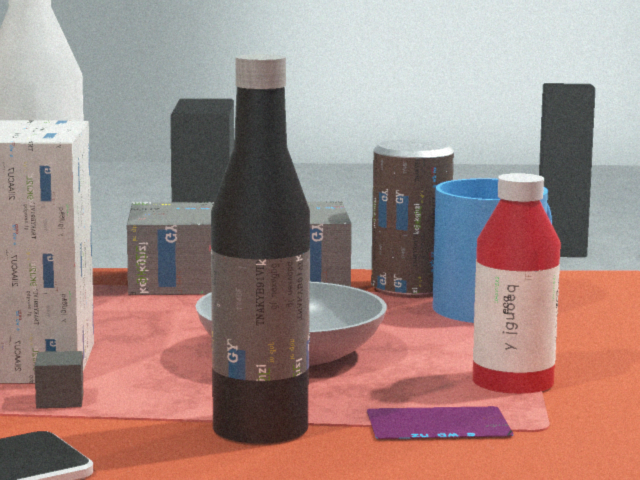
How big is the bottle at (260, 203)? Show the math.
True size ≈ 23.4 cm
Endpoints: (260, 54), (260, 443)
Apparent size = 443 - 54 = 389 px
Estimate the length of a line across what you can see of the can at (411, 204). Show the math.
True size ≈ 13.1 cm
Endpoints: (410, 297), (413, 139)
Apparent size = √((413 - 410)² + (297 - 139)²) = 158 px
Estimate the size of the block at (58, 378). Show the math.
True size ≈ 3.8 cm
Endpoints: (58, 351), (60, 407)
Apparent size = √((60 - 58)² + (407 - 351)²) = 56 px
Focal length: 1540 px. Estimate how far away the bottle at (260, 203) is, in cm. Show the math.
Depth = focal length × true size / apparent size = 1540 × 23.4 / 389 = 92.6 cm
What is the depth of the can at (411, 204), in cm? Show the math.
Depth = focal length × true size / apparent size = 1540 × 13.1 / 158 = 127.7 cm
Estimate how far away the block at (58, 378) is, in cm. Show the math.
Depth = focal length × true size / apparent size = 1540 × 3.8 / 56 = 104.5 cm
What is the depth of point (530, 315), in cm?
101.6
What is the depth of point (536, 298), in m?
1.014
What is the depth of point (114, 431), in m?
0.955
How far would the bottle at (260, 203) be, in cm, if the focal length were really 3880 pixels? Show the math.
Depth = focal length × true size / apparent size = 3880 × 23.4 / 389 = 233.4 cm
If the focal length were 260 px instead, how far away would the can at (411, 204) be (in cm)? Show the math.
Depth = focal length × true size / apparent size = 260 × 13.1 / 158 = 21.6 cm
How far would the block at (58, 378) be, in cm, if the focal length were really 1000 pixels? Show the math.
Depth = focal length × true size / apparent size = 1000 × 3.8 / 56 = 67.9 cm
